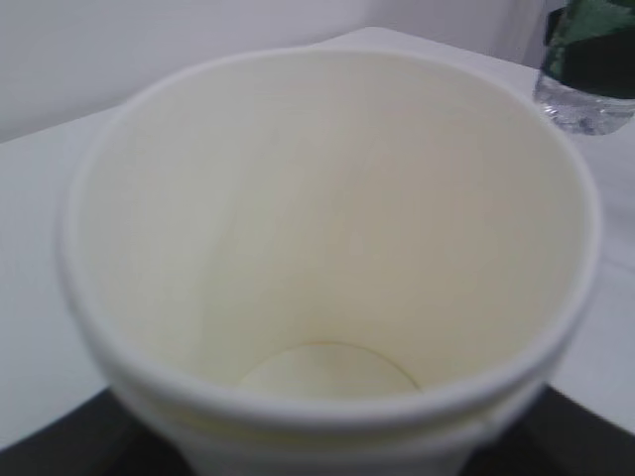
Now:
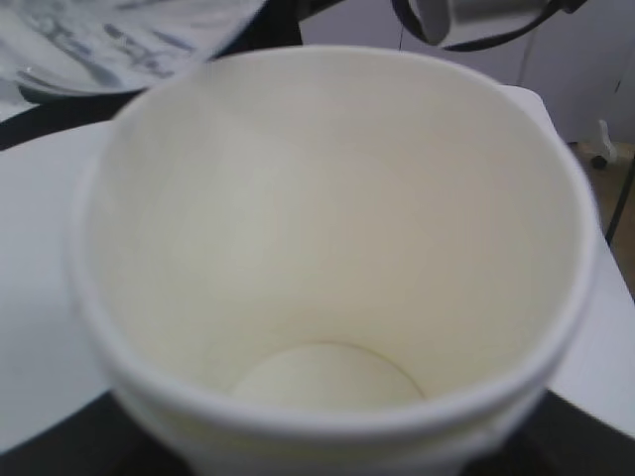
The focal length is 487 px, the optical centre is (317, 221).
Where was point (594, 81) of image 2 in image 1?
out of view
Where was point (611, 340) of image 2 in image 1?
out of view
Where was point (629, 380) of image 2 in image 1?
out of view
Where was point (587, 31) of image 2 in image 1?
out of view
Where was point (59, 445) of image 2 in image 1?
on the gripper
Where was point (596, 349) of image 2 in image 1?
out of view
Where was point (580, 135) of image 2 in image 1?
out of view
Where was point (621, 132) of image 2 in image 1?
out of view
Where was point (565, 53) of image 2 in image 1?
out of view
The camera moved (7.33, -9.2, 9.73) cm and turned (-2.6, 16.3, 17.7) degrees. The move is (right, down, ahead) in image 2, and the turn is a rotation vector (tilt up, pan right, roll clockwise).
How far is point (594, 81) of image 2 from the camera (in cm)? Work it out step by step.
In image 1: out of view, so can't triangulate
Depth ~ 136.5 cm
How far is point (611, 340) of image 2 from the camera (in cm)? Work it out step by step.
In image 1: out of view, so can't triangulate
Depth ~ 26.4 cm
